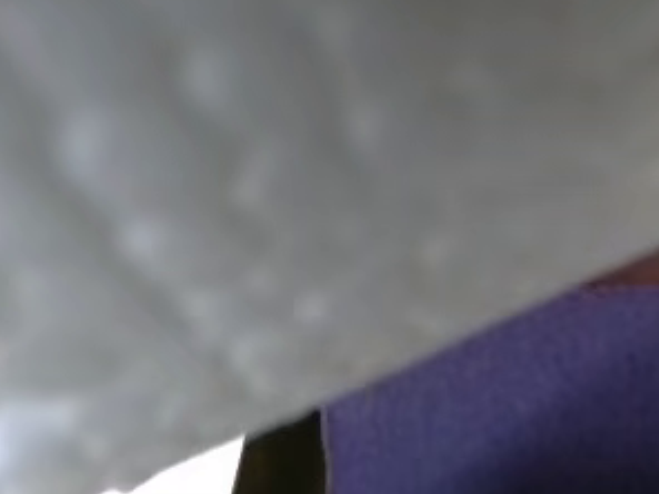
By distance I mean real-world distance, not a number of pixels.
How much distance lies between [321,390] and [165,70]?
0.084ft

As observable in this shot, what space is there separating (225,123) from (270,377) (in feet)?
0.064

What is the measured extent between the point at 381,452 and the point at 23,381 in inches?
0.91

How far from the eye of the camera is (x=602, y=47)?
0.138 feet

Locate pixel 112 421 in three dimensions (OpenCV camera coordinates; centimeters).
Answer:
(-1.3, 1.1, 5.8)

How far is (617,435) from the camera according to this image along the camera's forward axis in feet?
0.192

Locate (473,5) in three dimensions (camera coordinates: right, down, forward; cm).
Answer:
(0.7, -1.2, 4.1)

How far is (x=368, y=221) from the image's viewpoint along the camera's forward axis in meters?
0.049

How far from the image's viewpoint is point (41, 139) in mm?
45

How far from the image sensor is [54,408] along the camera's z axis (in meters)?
0.056

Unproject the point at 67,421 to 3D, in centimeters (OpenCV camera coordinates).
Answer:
(-1.6, 1.0, 5.7)

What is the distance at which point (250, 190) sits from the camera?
0.047m

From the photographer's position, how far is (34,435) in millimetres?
57

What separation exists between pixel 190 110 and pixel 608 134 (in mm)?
22

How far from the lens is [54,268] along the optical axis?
0.162ft

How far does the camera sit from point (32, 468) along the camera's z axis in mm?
59
